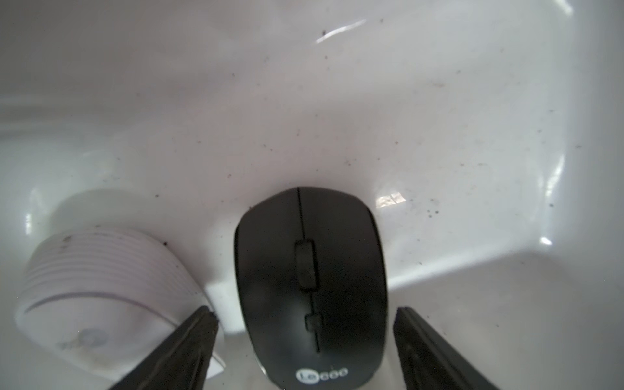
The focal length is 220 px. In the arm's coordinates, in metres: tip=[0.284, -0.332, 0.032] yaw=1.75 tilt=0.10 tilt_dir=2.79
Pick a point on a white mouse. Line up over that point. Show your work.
White mouse: at (97, 287)
Where the gripper would land: (305, 318)
Offset right in the image: about -0.071 m
Offset up in the image: about 0.027 m
Image right, in the arm's axes = (cos(yaw), sin(yaw)) = (cos(1.75), sin(1.75)) = (-0.178, 0.984)
Image up, in the arm's axes = (-sin(yaw), cos(yaw)) = (-0.984, -0.178)
Move = offset right * image right + offset up * image up = -0.071 * (-0.178, 0.984) + 0.027 * (-0.984, -0.178) = (-0.014, -0.075) m
Target = tip + move = (0.284, -0.332) + (-0.014, -0.075) = (0.270, -0.407) m
Length of the move = sqrt((-0.014)^2 + (-0.075)^2) = 0.076 m
Lined up already (within 0.02 m)? 0.076 >= 0.02, so no
